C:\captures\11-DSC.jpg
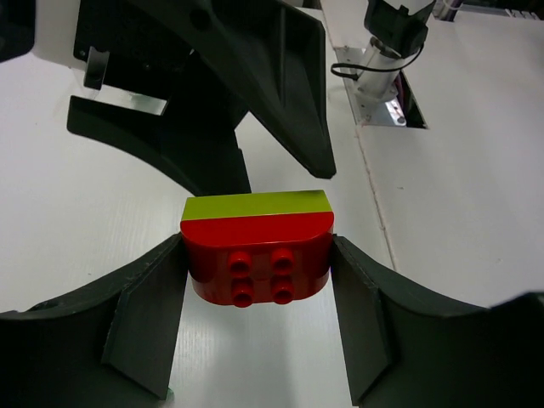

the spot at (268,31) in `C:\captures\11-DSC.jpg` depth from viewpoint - 155mm
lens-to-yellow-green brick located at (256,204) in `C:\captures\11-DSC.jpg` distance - 144mm
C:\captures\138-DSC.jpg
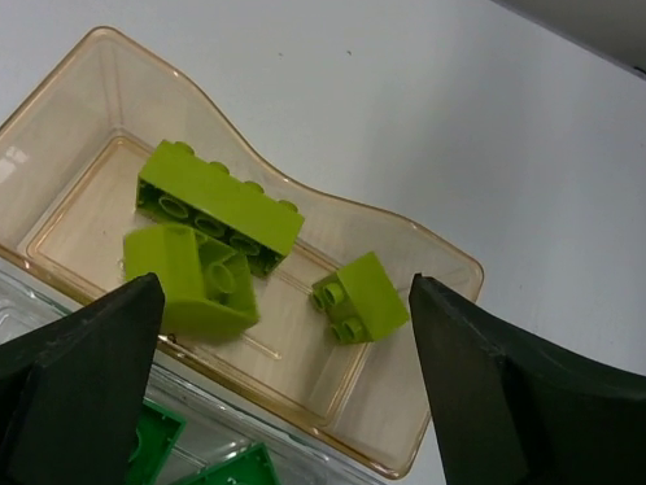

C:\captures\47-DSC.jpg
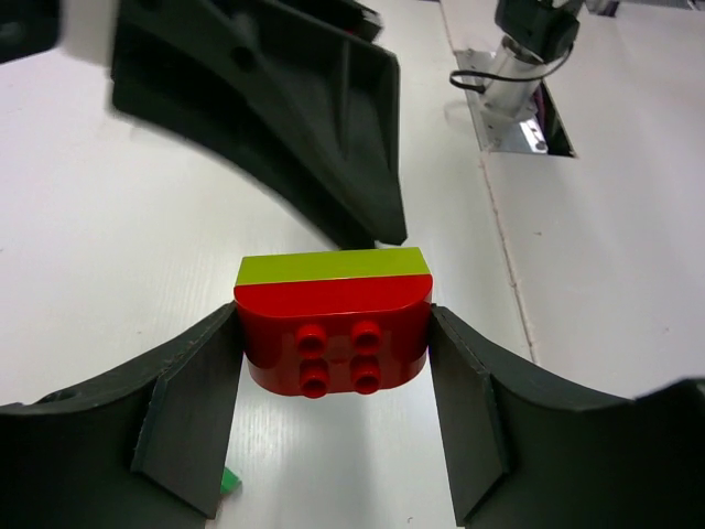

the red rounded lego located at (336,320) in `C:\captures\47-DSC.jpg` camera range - 124mm
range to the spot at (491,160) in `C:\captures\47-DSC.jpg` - 530mm
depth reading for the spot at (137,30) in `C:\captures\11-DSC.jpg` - 155mm
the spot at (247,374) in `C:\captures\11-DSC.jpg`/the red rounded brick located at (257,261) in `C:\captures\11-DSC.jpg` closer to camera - the red rounded brick located at (257,261) in `C:\captures\11-DSC.jpg`
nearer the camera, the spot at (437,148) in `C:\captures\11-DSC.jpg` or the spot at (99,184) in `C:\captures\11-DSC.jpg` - the spot at (99,184) in `C:\captures\11-DSC.jpg`
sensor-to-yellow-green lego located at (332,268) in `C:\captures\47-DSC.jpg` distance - 143mm
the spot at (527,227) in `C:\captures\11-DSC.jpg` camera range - 483mm
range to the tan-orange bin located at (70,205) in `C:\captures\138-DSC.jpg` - 205mm
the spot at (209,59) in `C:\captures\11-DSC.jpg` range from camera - 137mm
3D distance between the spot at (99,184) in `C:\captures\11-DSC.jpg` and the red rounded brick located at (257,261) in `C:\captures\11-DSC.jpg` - 359mm
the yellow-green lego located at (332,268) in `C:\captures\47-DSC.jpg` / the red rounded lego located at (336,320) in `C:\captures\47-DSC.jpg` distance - 24mm
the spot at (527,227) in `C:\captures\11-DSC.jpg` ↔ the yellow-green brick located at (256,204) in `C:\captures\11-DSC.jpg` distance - 509mm
